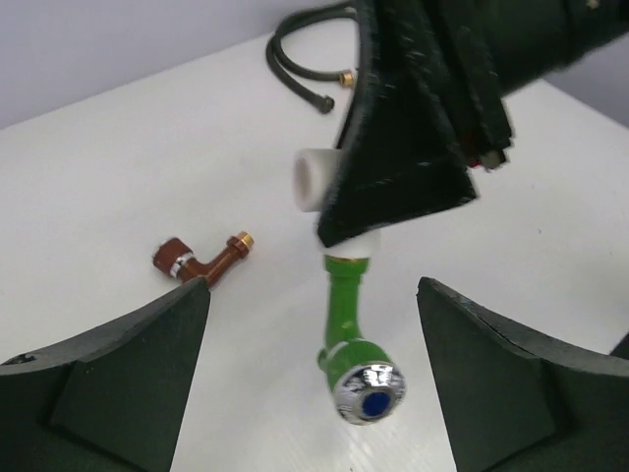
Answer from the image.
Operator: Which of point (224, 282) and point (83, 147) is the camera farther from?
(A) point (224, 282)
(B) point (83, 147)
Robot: (B)
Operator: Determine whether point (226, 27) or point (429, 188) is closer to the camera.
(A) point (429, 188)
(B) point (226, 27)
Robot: (A)
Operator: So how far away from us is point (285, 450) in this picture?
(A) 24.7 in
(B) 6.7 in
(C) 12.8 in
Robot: (C)
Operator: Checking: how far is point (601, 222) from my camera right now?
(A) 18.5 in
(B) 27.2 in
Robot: (A)
